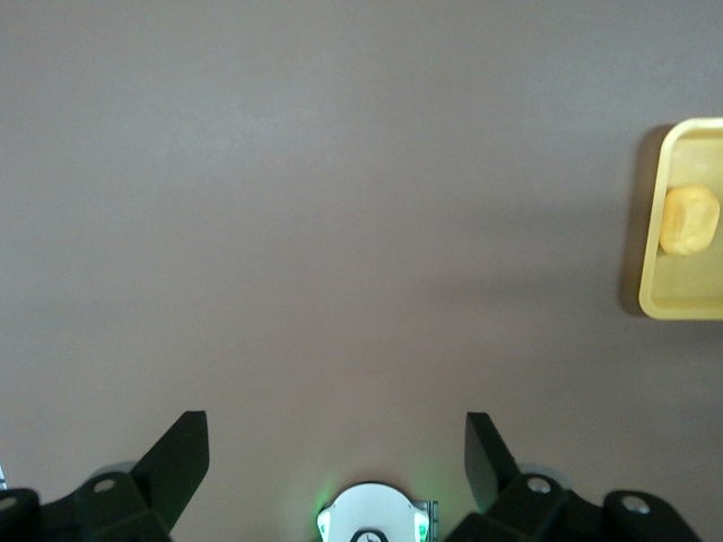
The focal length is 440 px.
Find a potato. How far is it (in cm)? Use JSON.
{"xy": [689, 220], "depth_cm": 53.4}
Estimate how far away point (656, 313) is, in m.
0.582
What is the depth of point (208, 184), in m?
0.595
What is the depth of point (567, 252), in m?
0.589
